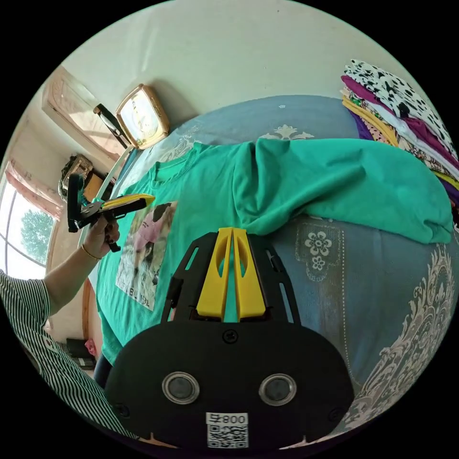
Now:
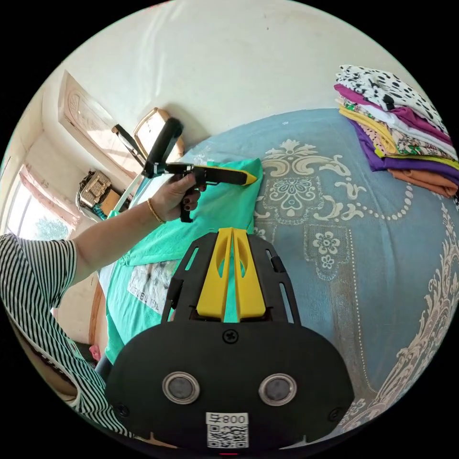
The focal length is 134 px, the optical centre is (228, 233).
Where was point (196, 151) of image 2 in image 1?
[182, 131]
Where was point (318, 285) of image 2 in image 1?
[308, 286]
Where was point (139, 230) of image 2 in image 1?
moved
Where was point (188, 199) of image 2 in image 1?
moved
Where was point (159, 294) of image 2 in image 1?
[148, 290]
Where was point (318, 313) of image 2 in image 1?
[306, 312]
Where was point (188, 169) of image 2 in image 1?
moved
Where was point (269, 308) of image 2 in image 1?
on the gripper
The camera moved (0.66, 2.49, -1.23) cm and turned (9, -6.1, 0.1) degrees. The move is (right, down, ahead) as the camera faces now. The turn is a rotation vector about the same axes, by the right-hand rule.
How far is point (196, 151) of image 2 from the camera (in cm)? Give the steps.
Match in image 1: (182, 131)
Lens distortion: too large to triangulate
Depth by eye ≈ 58.0 cm
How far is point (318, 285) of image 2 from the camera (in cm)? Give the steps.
Match in image 1: (308, 286)
Lens distortion: too large to triangulate
Depth by eye ≈ 13.4 cm
